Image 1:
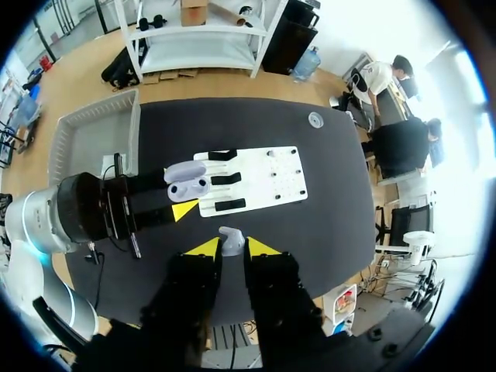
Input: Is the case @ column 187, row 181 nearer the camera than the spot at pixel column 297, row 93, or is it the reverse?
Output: The case @ column 187, row 181
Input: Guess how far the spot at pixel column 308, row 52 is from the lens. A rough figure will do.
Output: Approx. 1209 mm
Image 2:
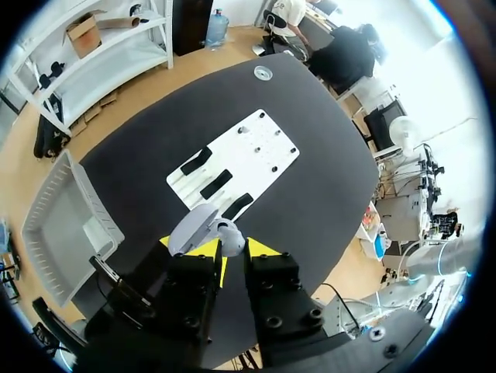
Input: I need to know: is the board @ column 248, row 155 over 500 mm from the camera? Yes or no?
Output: No
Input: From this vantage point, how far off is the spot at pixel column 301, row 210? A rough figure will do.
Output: Approx. 388 mm
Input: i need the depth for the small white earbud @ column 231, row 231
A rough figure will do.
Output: Approx. 114 mm
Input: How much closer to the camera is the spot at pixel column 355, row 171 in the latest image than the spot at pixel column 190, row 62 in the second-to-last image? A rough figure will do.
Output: 694 mm
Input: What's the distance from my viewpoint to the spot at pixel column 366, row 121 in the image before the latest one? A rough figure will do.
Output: Approx. 1282 mm
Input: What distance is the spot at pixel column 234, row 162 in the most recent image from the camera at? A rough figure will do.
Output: Approx. 358 mm
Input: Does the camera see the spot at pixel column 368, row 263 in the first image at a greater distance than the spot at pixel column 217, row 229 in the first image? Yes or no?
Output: Yes
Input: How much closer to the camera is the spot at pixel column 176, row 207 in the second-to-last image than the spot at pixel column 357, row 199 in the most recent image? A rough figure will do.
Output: 278 mm
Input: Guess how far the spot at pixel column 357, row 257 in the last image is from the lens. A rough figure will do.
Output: Approx. 1185 mm
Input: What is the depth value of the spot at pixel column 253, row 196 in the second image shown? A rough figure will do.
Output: Approx. 355 mm
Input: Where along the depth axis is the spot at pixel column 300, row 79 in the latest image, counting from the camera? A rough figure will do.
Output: Approx. 496 mm
